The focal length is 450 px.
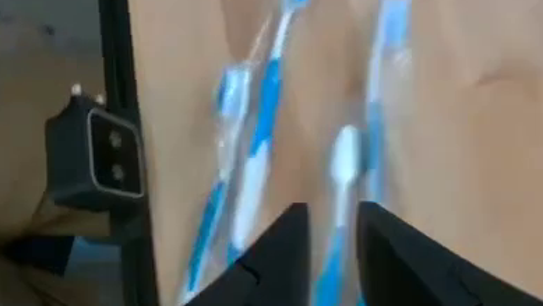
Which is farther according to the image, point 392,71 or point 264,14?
point 264,14

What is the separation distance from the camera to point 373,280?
91mm

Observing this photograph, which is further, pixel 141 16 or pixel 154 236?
pixel 141 16

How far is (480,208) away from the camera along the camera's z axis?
0.23 m

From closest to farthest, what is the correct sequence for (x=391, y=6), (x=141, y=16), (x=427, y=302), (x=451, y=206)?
(x=427, y=302) < (x=451, y=206) < (x=391, y=6) < (x=141, y=16)

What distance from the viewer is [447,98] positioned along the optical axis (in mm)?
244

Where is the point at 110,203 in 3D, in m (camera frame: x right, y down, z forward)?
(-0.083, 0.026, 0.243)

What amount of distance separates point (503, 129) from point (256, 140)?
134 millimetres

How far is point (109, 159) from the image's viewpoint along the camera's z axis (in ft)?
0.79

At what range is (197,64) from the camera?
28.3 cm

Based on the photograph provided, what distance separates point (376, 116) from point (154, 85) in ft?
0.45

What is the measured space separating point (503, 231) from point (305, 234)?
0.584 feet

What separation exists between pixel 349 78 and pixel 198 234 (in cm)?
12.3

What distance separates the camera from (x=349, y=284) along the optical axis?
0.24m

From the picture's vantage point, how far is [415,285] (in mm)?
69

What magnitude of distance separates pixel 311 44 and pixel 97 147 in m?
0.13

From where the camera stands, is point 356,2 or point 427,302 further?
point 356,2

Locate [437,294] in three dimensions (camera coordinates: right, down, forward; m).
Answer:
(0.024, 0.020, 0.063)

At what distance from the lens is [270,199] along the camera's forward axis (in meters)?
0.26

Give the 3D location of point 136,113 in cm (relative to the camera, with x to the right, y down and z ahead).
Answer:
(-8.2, -2.4, 28.3)

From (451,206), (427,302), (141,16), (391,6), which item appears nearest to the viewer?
(427,302)

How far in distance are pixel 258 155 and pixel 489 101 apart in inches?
5.11

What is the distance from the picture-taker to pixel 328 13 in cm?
27.0
